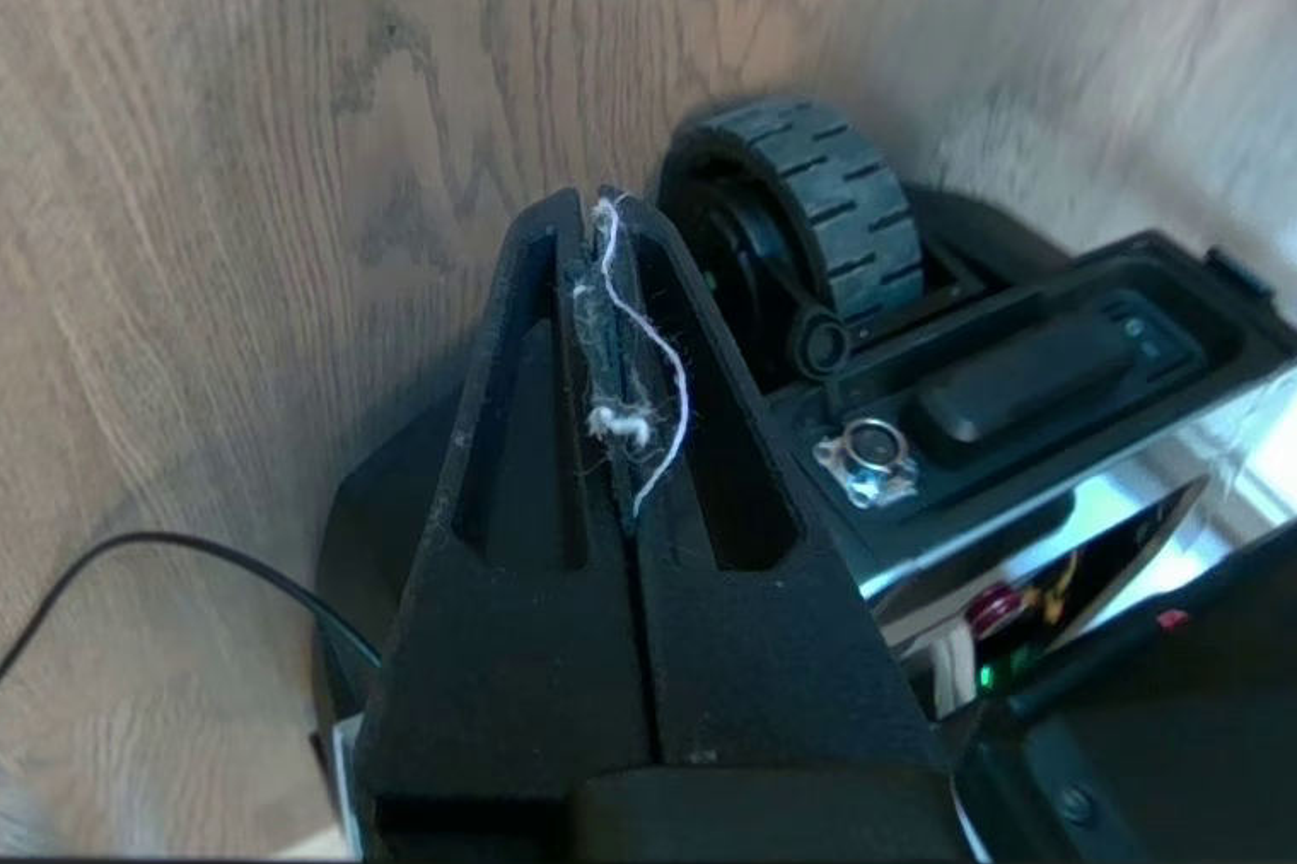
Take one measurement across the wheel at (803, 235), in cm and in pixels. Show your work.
Actual span ≈ 11.7 cm
Edge pixels: (729, 109), (859, 330)
Span in pixels = √((859 - 729)² + (330 - 109)²) = 256 px
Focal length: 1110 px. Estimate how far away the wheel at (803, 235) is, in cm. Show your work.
Depth = focal length · actual span / span in pixels = 1110 · 11.7 / 256 = 50.7 cm
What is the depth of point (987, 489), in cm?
40.8
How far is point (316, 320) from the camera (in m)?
0.533
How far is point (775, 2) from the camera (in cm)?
52.4
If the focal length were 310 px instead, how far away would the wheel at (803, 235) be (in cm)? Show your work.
Depth = focal length · actual span / span in pixels = 310 · 11.7 / 256 = 14.2 cm
